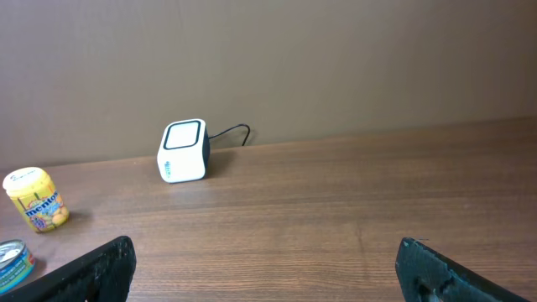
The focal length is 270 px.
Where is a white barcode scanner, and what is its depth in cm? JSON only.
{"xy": [185, 148], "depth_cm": 52.1}
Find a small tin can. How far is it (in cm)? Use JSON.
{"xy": [18, 261], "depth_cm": 35.1}
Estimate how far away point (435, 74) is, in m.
0.553
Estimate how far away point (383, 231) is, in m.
0.343
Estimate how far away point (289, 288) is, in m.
0.290
